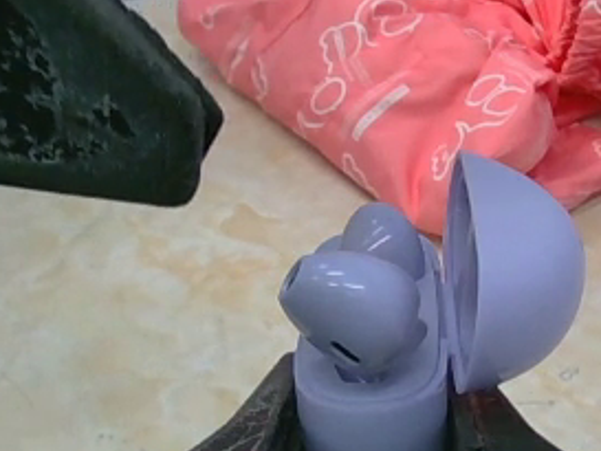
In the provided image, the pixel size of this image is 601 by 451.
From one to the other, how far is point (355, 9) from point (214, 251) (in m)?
0.157

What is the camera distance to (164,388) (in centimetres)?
37.8

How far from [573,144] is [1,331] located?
12.66 inches

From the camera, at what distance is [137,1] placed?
0.723m

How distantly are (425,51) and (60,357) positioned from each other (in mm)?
244

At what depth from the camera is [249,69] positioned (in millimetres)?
541

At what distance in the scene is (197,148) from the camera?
8.6 cm

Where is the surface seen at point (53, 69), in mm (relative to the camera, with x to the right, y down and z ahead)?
(-22, -14, 81)

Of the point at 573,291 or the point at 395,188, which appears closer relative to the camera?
the point at 573,291

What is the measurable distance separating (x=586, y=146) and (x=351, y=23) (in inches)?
5.98

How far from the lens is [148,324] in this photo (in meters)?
0.411

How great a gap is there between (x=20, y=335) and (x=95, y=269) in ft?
0.172

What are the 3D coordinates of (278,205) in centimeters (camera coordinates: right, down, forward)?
(-1.1, -1.1, 48.3)

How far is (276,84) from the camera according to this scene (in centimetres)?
51.6

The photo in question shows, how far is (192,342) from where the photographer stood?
0.400 m

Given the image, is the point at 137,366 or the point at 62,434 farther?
the point at 137,366

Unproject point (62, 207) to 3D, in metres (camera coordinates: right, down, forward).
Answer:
(-0.128, -0.009, 0.491)

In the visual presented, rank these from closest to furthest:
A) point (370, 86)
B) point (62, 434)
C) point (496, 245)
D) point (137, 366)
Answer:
point (496, 245), point (62, 434), point (137, 366), point (370, 86)

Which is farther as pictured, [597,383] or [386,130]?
[386,130]

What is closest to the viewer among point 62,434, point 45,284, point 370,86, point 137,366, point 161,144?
point 161,144

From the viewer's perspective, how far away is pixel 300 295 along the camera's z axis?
0.344ft

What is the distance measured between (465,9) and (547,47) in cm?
5.6

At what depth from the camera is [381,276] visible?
0.343 feet
